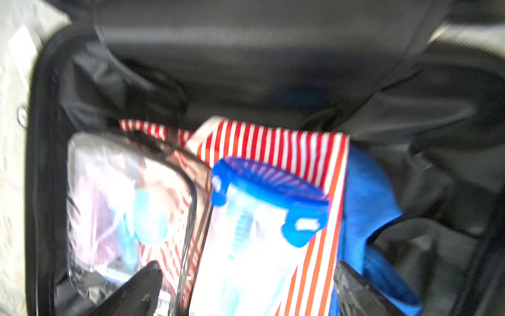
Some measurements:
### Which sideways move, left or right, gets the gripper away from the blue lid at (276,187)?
Left.

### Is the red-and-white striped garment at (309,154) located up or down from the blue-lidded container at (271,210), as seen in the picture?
Up.

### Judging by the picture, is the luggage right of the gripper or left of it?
Right.

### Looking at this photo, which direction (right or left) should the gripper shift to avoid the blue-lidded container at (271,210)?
Left.

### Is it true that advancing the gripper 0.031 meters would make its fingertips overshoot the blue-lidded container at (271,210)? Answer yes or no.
No.

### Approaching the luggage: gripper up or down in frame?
Up.

